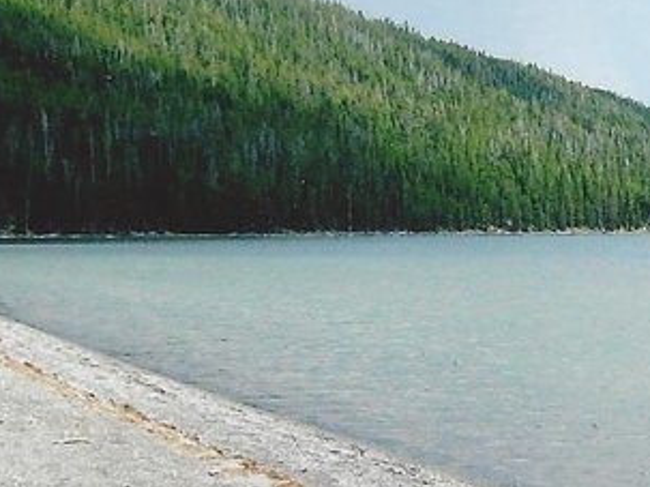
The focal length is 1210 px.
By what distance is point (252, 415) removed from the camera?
2729cm

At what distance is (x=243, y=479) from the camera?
18180 mm

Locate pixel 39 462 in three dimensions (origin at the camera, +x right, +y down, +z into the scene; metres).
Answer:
(-4.25, 3.31, 18.36)

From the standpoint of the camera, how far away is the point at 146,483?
17342mm

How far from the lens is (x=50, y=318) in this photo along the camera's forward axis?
54.2 meters

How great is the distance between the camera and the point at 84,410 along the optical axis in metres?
23.6

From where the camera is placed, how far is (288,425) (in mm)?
25890

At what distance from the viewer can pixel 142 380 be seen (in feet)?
105

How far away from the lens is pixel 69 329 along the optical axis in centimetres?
4941

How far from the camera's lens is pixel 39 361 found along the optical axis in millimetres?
34074
